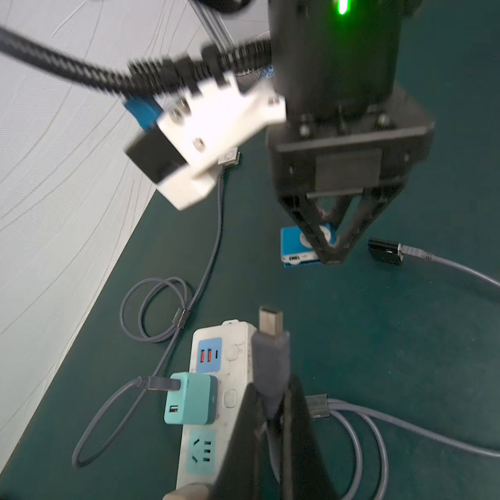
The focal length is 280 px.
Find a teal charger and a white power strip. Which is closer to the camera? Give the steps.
Teal charger: pixel (190, 407), depth ~ 25.5 cm
White power strip: pixel (221, 344), depth ~ 31.5 cm
Compare the depths: 25.5 < 31.5
Closer to the camera: teal charger
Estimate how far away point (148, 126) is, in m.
0.145
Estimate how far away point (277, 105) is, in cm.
12.9
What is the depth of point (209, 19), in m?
0.673
